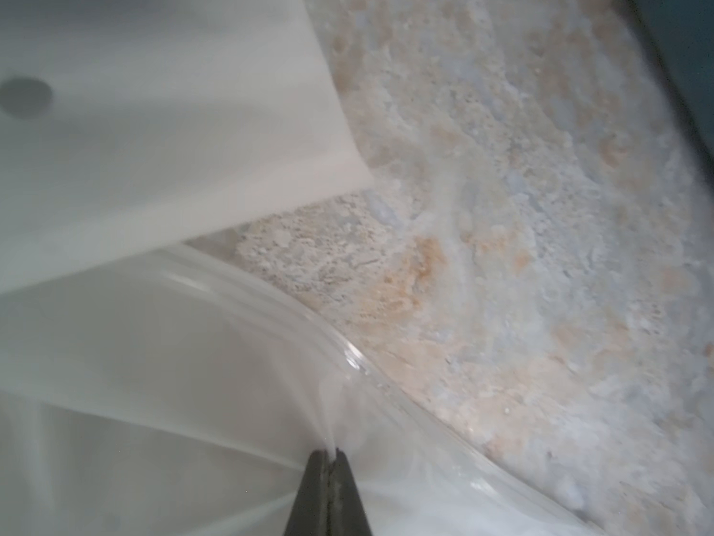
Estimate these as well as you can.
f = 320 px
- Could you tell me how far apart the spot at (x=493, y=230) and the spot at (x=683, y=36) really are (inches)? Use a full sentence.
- Measured in 3D, the distance from the spot at (x=493, y=230) to the spot at (x=683, y=36) is 3.1 inches.
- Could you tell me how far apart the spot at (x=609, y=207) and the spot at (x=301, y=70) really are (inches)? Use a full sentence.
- Measured in 3D, the distance from the spot at (x=609, y=207) to the spot at (x=301, y=70) is 4.3 inches.
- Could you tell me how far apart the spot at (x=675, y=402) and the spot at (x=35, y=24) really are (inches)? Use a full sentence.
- Measured in 3D, the distance from the spot at (x=675, y=402) to the spot at (x=35, y=24) is 8.8 inches.
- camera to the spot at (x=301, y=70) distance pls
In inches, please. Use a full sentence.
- In this image, the depth of the spot at (x=301, y=70) is roughly 3.7 inches.
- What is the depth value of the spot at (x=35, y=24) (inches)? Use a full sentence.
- From the lens, the spot at (x=35, y=24) is about 3.0 inches away.
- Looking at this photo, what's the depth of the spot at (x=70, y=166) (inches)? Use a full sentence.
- The camera sees the spot at (x=70, y=166) at a depth of 3.1 inches.
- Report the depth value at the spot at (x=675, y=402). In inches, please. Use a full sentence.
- The spot at (x=675, y=402) appears at a camera distance of 4.8 inches.
